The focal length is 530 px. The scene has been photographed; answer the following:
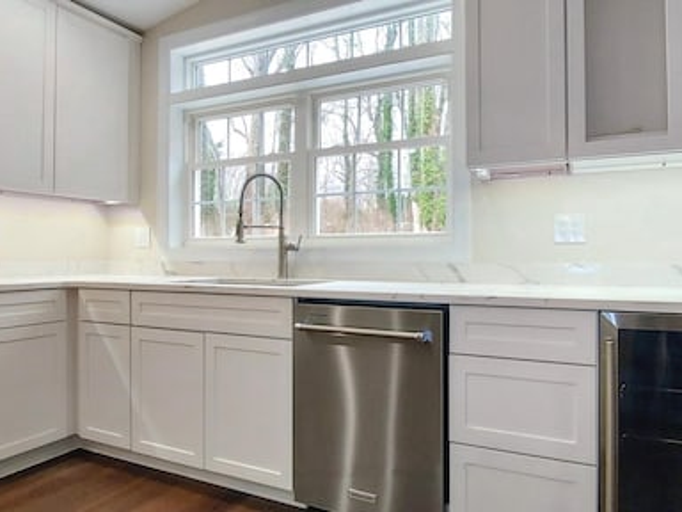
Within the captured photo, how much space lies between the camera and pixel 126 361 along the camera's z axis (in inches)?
93.0

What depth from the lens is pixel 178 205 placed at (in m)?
3.18

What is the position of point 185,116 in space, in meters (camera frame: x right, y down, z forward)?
(-0.91, -0.82, 3.20)

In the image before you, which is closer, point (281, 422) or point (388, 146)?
point (281, 422)

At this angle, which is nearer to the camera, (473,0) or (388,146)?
(473,0)

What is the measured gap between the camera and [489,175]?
2.06 meters

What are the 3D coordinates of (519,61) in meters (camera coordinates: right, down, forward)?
(0.63, -0.68, 1.80)

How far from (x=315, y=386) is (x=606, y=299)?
1012mm

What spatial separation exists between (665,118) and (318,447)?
5.25ft

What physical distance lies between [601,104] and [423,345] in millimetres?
1003

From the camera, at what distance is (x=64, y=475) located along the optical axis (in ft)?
7.79

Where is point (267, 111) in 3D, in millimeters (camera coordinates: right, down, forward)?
(-397, -798, 2951)

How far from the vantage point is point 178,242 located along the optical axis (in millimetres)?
3149

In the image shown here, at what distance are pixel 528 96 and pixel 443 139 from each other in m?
0.63

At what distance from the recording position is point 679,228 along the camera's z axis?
6.01 feet

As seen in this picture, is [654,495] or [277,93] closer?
[654,495]

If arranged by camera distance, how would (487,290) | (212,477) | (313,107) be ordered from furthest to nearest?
(313,107) → (212,477) → (487,290)

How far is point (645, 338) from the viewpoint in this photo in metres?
1.39

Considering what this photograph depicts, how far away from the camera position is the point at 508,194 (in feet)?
7.05

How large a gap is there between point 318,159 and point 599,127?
144 cm

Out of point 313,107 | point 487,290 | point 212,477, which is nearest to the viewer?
point 487,290

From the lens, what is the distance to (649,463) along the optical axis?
139cm

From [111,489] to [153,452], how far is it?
20 cm
